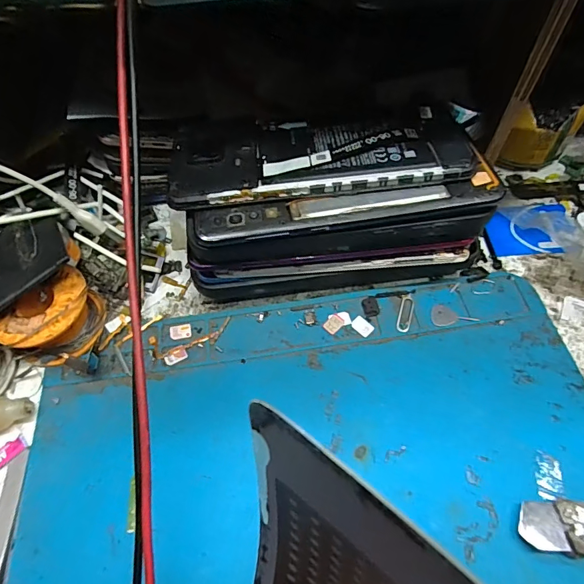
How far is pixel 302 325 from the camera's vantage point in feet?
0.83

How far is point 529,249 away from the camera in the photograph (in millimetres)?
283

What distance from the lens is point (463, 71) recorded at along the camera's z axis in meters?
0.28

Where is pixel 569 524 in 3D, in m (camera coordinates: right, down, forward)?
(0.125, 0.105, 0.191)

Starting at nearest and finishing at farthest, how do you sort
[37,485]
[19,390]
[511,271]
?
[37,485] < [19,390] < [511,271]

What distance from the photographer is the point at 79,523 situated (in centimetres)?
20.0

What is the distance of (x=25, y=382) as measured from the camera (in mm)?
242

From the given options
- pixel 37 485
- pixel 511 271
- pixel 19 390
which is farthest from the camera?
pixel 511 271

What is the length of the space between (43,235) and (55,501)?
0.476ft

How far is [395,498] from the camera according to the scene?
0.20 metres

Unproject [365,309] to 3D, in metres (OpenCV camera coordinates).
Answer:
(0.045, 0.010, 0.258)

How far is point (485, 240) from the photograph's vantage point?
28.8cm

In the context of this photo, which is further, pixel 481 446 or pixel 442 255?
pixel 442 255

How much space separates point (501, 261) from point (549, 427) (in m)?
0.11

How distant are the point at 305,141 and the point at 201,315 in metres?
0.12

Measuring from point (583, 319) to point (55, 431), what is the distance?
0.31 m

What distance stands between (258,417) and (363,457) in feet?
0.19

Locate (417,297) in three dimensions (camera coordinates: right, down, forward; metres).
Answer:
(0.078, 0.003, 0.261)

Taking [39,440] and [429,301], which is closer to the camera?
[39,440]

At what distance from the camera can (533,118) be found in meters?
0.29

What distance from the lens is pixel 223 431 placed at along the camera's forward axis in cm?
22.1

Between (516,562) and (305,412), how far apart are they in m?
0.12

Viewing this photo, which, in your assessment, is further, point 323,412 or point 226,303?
point 226,303
